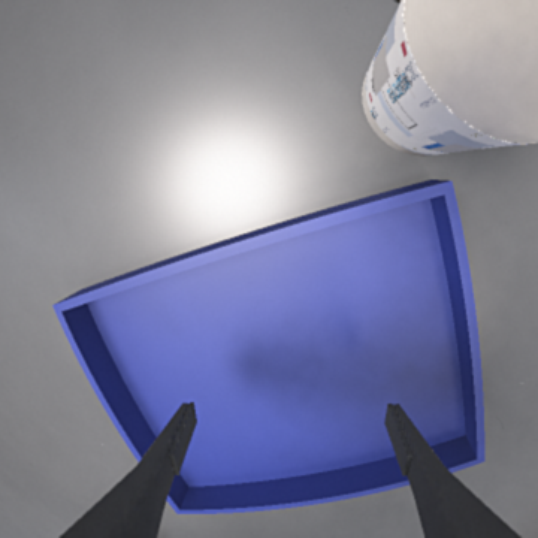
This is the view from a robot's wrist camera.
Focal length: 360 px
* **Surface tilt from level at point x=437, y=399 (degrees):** 0
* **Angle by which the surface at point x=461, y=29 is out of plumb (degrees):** 27
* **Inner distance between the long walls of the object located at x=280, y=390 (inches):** 6
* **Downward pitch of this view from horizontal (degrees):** 73
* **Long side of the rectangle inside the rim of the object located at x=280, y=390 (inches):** 8
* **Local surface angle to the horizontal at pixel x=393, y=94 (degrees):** 90
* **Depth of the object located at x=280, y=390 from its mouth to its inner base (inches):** 1
